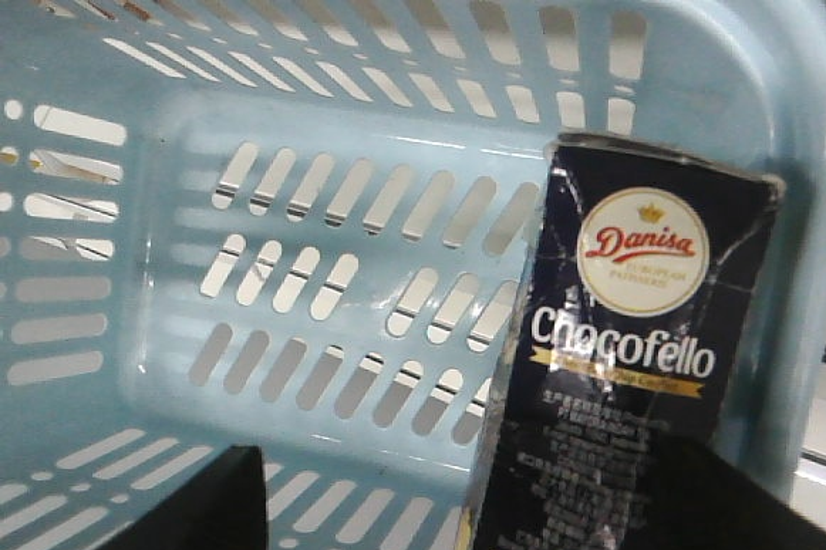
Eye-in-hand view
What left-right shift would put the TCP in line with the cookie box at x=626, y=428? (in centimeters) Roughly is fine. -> right: 3 centimeters
